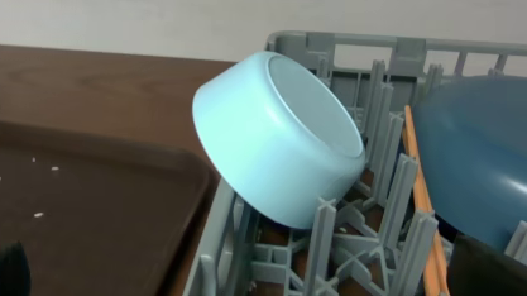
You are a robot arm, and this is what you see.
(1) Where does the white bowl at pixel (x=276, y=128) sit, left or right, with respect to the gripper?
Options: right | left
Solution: right
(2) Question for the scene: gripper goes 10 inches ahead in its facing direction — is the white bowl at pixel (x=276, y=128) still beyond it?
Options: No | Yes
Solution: No
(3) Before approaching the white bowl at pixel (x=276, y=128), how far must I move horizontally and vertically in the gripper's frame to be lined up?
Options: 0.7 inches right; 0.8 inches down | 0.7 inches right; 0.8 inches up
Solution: 0.7 inches right; 0.8 inches down
